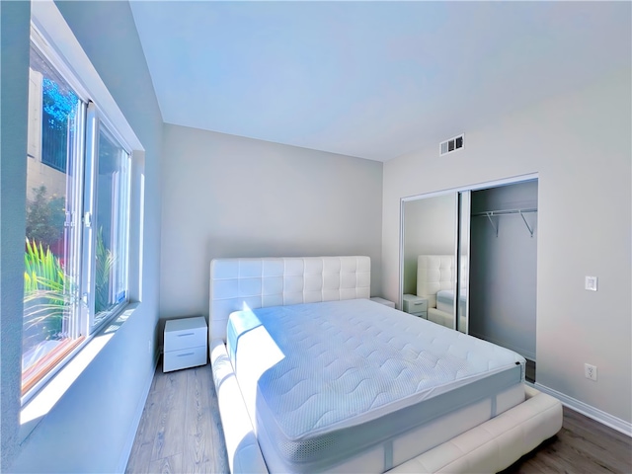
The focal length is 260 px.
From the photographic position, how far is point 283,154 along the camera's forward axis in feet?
12.0

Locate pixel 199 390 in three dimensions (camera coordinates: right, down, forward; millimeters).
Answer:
(-1073, 1420, 2365)

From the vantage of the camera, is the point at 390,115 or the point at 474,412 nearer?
the point at 474,412

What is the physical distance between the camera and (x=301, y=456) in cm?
112

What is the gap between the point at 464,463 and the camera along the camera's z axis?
1353 mm

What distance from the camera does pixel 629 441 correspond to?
6.02 ft

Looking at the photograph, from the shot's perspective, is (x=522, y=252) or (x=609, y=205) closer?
(x=609, y=205)

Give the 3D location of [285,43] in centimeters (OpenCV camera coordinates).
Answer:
(-21, -136, 180)

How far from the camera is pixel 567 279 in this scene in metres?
2.28

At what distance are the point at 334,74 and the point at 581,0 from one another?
1.50 m

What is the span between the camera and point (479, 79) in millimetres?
2150

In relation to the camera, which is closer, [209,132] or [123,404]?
[123,404]

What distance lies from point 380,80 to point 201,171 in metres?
2.28

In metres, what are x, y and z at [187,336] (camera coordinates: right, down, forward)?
(-1.36, 1.05, 2.70)

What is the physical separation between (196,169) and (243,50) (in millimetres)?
1686

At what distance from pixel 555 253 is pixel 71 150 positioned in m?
3.59

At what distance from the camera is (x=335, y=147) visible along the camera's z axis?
149 inches

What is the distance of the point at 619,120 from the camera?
200 cm

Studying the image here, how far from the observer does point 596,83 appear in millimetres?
2111

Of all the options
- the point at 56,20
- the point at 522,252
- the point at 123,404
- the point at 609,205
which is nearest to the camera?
the point at 56,20

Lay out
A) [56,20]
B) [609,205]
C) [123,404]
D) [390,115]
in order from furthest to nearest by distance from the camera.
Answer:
[390,115] > [609,205] > [123,404] > [56,20]

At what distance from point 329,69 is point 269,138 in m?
1.60

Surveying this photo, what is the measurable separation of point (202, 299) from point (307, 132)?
249cm
